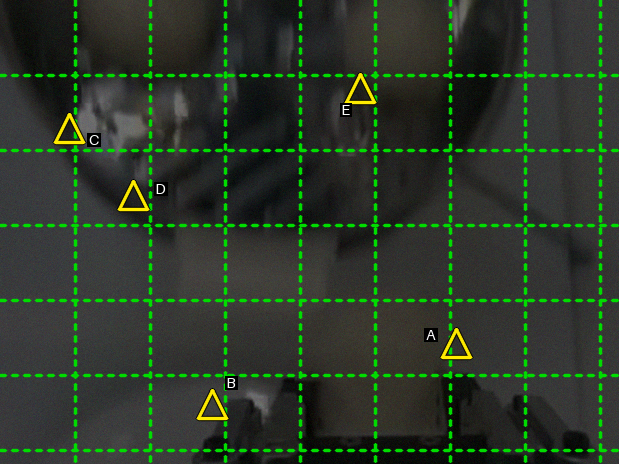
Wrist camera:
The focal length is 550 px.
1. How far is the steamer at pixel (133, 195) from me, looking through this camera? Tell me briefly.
Close to 0.340m.
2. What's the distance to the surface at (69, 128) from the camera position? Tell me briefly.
Maybe 0.354m.
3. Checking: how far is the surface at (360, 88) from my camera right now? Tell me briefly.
Estimated at 0.385m.
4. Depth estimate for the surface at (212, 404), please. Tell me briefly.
0.454m or so.
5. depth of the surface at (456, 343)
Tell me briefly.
Maybe 0.497m.
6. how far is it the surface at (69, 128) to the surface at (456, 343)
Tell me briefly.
approx 0.360m
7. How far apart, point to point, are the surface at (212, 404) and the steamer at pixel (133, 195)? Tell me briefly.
approx 0.202m
